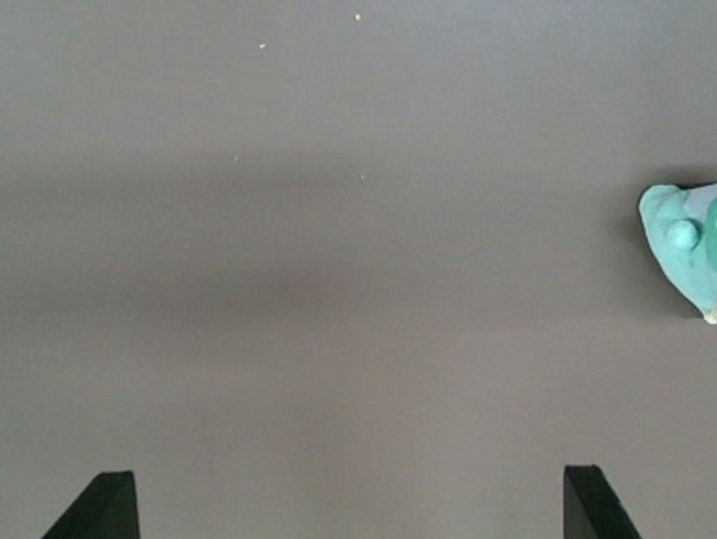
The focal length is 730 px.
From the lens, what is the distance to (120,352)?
2.241 feet

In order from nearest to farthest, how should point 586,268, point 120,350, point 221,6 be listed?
point 221,6
point 586,268
point 120,350

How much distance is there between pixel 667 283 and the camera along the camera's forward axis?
2.103 ft

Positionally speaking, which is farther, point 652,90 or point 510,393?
point 510,393

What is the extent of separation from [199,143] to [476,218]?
0.814 ft

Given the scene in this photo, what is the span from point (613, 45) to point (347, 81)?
225 mm

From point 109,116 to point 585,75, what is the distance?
406mm

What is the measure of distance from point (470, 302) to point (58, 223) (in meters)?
0.372

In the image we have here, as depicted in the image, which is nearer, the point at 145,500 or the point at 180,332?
the point at 180,332

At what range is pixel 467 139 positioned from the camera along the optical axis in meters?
0.612

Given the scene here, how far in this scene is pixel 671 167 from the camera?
61.0cm

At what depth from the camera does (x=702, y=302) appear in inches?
22.70

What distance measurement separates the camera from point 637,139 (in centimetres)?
60.5

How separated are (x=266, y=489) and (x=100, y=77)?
0.409 metres

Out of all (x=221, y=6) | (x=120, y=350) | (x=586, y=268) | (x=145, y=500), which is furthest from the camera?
(x=145, y=500)

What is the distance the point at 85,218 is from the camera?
2.124ft

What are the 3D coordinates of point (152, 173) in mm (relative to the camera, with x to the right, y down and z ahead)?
(-178, -84, 634)

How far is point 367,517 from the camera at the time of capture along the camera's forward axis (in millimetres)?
723

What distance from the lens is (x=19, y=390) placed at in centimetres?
69.9

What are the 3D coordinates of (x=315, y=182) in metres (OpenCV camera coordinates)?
(-0.037, -0.076, 0.629)

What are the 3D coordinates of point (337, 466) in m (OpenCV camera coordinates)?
(-0.019, 0.188, 0.708)

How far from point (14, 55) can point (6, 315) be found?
0.765 ft

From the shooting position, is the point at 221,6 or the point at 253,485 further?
the point at 253,485
